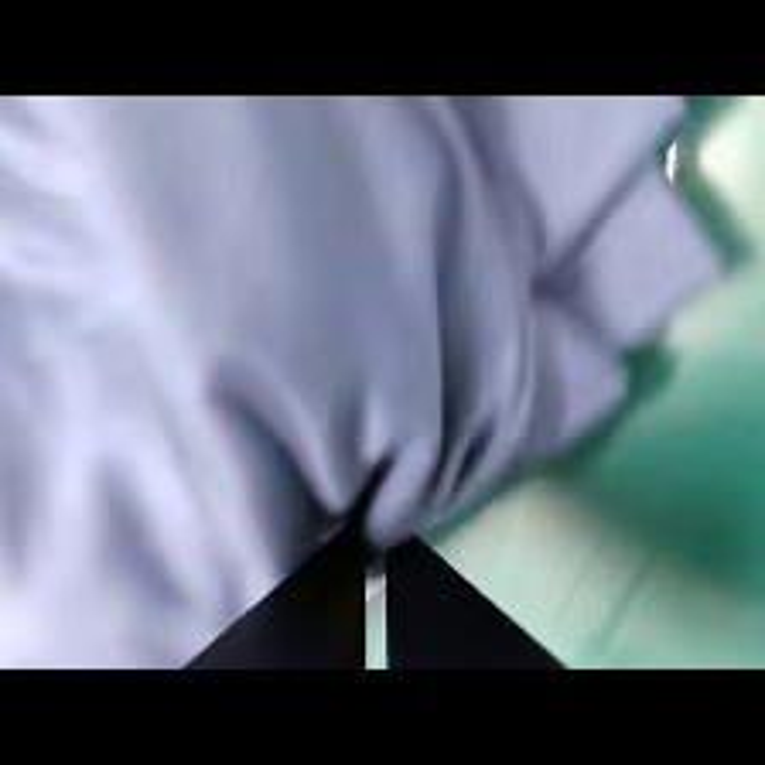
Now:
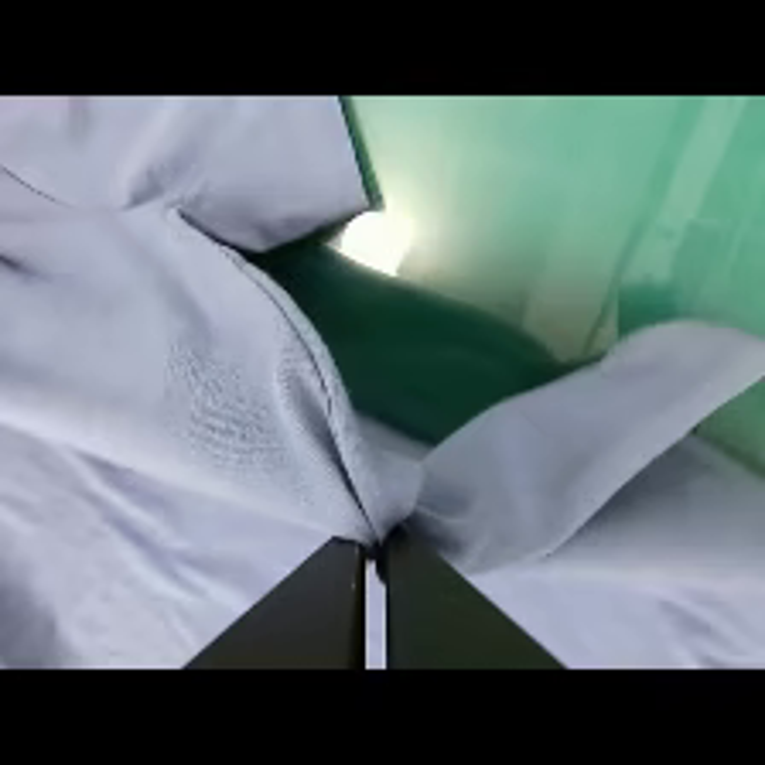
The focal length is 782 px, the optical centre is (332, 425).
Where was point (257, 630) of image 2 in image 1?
on the gripper
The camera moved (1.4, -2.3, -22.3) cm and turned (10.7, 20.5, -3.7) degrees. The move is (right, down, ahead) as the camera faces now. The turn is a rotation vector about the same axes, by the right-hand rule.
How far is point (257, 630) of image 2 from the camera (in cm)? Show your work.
In image 1: it moves with the camera, so can't triangulate
Depth ≈ 11.6 cm
